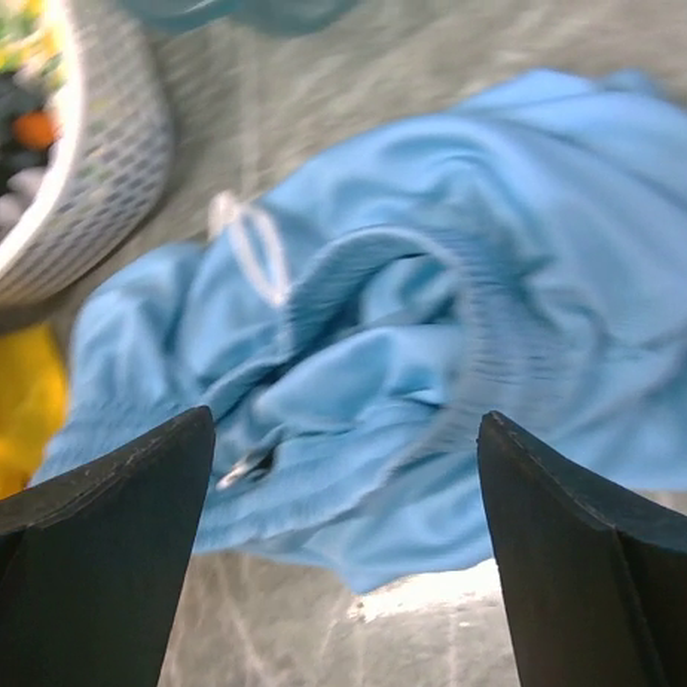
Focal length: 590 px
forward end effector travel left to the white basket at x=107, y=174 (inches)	7.6
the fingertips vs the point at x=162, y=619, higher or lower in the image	higher
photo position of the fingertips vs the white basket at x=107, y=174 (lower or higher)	lower
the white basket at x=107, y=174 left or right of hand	left
